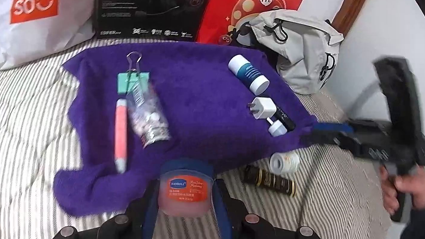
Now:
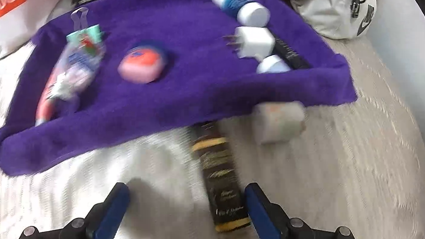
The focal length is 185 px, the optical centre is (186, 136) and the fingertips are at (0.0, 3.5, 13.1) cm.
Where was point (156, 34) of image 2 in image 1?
[196, 89]
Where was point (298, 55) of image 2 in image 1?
[287, 117]
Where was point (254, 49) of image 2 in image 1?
[266, 114]
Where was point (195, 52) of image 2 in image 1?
[230, 112]
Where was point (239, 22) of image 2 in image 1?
[251, 90]
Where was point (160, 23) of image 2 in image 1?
[195, 79]
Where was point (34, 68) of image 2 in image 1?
[91, 102]
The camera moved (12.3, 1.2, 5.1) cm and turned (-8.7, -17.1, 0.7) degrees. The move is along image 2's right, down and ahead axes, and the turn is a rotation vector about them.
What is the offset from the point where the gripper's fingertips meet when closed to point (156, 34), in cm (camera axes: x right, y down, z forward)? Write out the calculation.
Same point in image 1: (196, 89)
Lens distortion: large, but it has little effect on this depth
Without the rotation = (196, 89) rotated by (8.7, 17.1, -0.7) degrees = (256, 53)
Parallax in x = 256 - 156 = 100 px
Pixels from centre = 256 - 186 = 70 px
Depth = (focal length * move right - pixels from centre * move ahead) / parallax = (185 * 12.3 - 70 * 5.1) / 100 = (2275.5 - 357) / 100 = 1918.5 / 100 = 19.2 cm
Right of the camera: about -3.5 cm
Down from the camera: about -12.2 cm
From the fingertips = (right, down, depth) - fingertips = (-3.5, -12.2, 19.2) - (0.0, 3.5, 13.1) = (-3.5, -15.7, 6.1) cm
Between the fingers? no
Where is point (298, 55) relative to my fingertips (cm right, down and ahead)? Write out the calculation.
Same point in image 1: (287, 117)
Lens distortion: large, but it has little effect on this depth
Without the rotation = (287, 117) rotated by (8.7, 17.1, -0.7) degrees = (381, 77)
Parallax in x = 381 - 298 = 83 px
Pixels from centre = 381 - 186 = 195 px
Depth = (focal length * move right - pixels from centre * move ahead) / parallax = (185 * 12.3 - 195 * 5.1) / 83 = (2275.5 - 994.5) / 83 = 1281 / 83 = 15.4 cm
Right of the camera: about 11.8 cm
Down from the camera: about -8.5 cm
From the fingertips = (right, down, depth) - fingertips = (11.8, -8.5, 15.4) - (0.0, 3.5, 13.1) = (11.8, -12.0, 2.3) cm
Between the fingers? no
